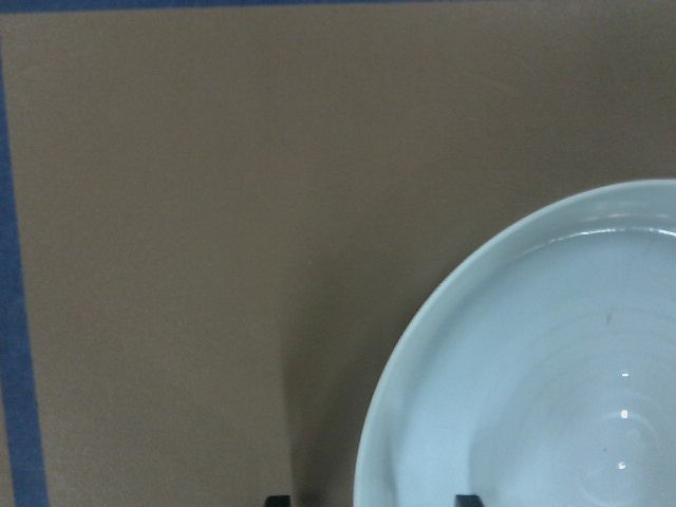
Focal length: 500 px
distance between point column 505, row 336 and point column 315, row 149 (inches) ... 3.4
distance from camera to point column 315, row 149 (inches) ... 6.3
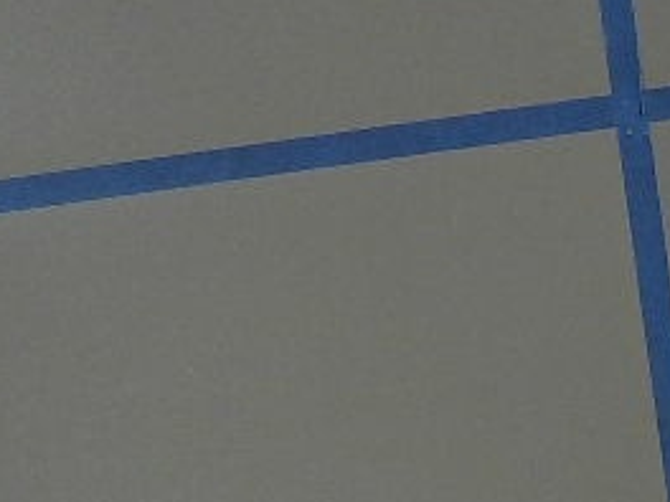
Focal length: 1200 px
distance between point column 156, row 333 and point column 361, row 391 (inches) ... 2.5
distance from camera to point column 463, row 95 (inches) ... 14.4
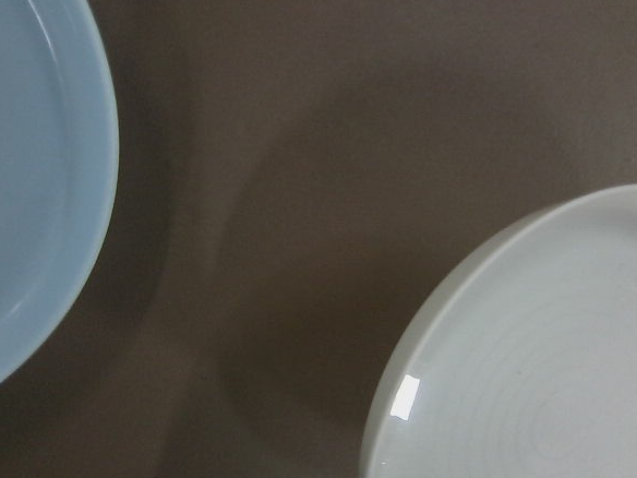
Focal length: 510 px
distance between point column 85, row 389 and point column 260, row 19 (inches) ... 5.5
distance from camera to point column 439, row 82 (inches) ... 8.2
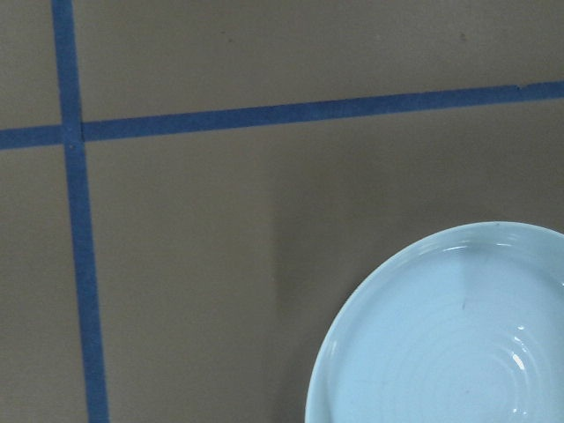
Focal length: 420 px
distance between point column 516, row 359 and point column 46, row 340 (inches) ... 9.7
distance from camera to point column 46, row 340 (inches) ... 8.1
